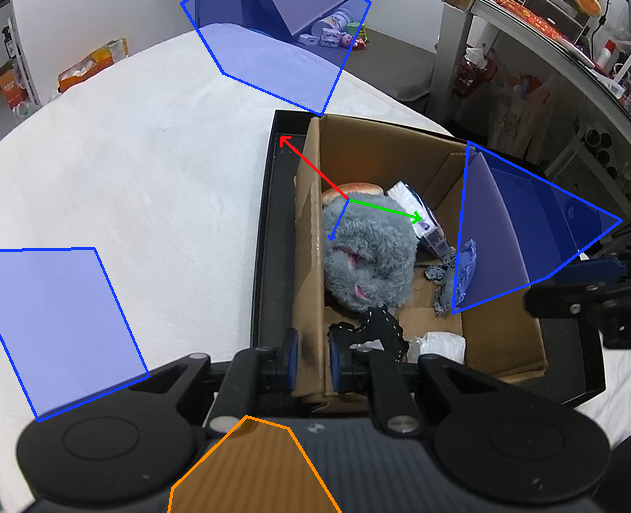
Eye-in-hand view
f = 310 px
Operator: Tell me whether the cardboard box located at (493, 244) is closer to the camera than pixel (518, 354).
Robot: No
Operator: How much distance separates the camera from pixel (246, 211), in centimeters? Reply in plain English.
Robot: Estimated at 28.1 centimeters.
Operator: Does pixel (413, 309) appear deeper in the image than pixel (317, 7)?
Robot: No
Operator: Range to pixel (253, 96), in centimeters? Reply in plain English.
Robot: Somewhere near 38.3 centimeters.
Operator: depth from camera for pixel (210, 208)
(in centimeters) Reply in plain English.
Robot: 27.7 centimeters from the camera.
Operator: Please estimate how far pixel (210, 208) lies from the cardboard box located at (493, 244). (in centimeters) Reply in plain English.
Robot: About 25.5 centimeters apart.
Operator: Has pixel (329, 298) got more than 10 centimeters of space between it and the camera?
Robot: Yes
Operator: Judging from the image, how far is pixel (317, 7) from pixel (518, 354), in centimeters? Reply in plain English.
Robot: roughly 85.1 centimeters
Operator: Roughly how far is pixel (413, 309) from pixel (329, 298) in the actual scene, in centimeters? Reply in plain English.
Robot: Around 7.4 centimeters.
